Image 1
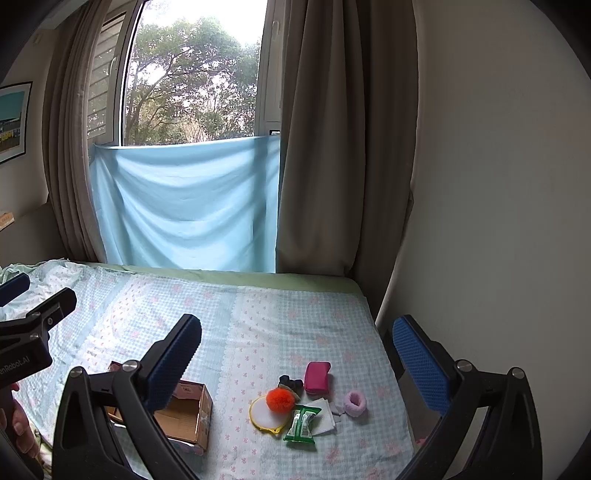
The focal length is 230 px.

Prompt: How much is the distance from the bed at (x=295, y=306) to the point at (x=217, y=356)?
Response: 36.6 centimetres

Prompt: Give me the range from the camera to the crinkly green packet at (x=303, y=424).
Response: 43.7 centimetres

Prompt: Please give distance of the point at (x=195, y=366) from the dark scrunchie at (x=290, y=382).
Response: 30.9 centimetres

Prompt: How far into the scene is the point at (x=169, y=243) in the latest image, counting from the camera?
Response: 122.2 centimetres

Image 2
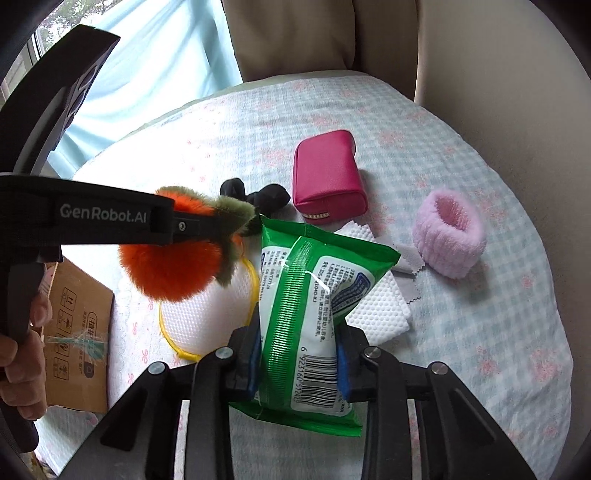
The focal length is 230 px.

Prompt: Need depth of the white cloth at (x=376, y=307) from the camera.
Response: 16.1 centimetres

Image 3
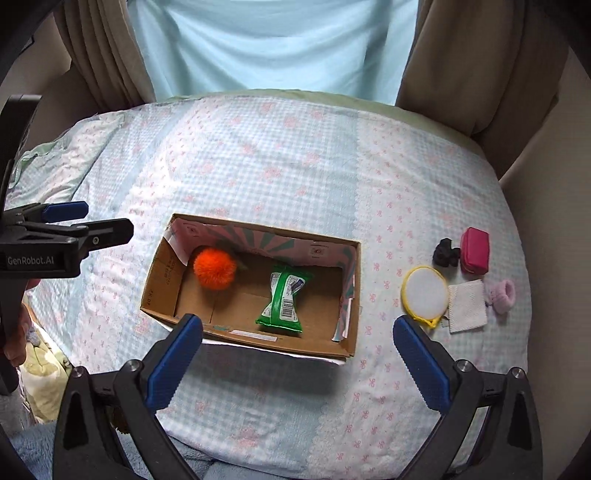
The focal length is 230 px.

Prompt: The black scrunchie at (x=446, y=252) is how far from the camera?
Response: 37.9 centimetres

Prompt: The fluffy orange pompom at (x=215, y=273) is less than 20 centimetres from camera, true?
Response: no

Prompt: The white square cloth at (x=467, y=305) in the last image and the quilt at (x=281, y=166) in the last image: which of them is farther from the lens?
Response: the quilt

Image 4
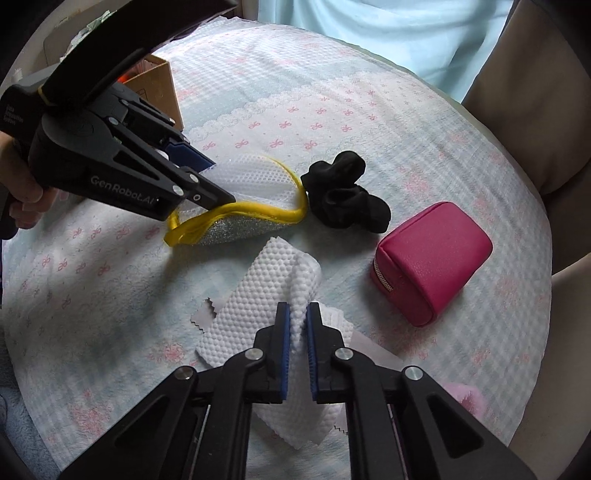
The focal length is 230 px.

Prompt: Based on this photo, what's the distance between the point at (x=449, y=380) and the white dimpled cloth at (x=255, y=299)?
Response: 17.3 centimetres

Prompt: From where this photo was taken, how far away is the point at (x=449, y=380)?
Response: 13.5 centimetres

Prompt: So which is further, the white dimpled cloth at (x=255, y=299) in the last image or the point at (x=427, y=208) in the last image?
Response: the point at (x=427, y=208) in the last image

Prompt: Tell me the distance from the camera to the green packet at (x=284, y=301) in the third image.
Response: 34.7 centimetres

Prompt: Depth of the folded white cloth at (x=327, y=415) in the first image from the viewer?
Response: 48.3 centimetres

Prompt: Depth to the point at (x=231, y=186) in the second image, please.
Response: 20.8 centimetres

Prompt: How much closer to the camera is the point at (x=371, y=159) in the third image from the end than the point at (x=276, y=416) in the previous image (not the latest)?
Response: 4.8 centimetres

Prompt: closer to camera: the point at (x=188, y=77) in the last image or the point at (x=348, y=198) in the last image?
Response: the point at (x=348, y=198) in the last image

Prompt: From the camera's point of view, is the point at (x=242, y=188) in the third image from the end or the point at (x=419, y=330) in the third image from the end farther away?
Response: the point at (x=242, y=188) in the third image from the end

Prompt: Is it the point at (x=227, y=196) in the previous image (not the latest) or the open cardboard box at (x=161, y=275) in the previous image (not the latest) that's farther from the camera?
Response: the point at (x=227, y=196) in the previous image (not the latest)

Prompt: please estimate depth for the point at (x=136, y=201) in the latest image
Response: 8.3 centimetres

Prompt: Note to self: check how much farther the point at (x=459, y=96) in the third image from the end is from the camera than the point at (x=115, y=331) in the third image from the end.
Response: 14.4 centimetres

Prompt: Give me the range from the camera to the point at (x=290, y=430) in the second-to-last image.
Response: 29.6 centimetres

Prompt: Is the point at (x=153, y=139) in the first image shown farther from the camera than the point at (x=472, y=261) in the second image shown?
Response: yes

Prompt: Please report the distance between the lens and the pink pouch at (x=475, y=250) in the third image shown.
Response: 37.9 centimetres

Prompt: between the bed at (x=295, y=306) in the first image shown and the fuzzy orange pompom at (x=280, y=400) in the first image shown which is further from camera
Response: the bed

